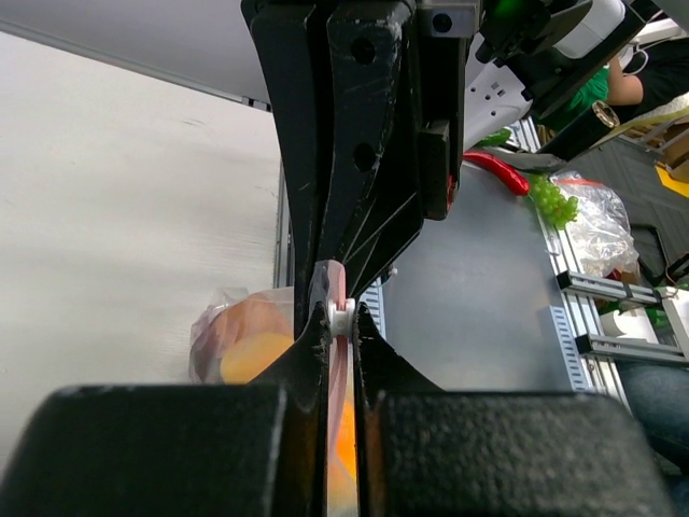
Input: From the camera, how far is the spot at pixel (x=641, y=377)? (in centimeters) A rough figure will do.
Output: 76 centimeters
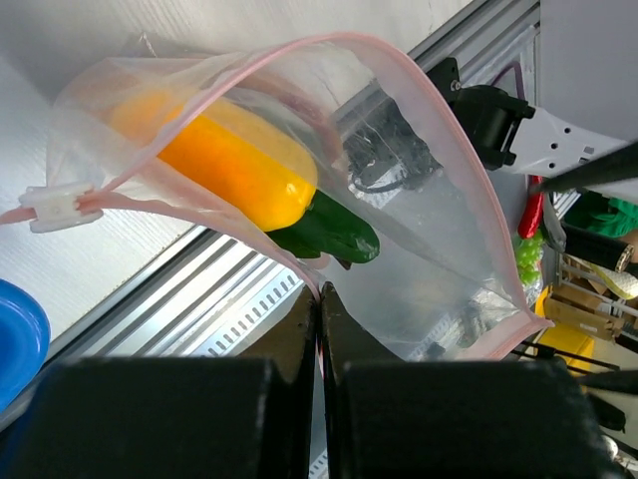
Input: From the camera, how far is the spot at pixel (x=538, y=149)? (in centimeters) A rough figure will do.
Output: 38 centimeters
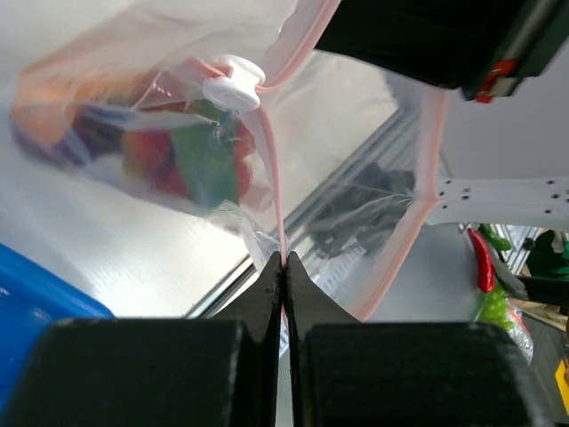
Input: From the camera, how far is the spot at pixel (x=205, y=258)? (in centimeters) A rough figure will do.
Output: 47 centimeters
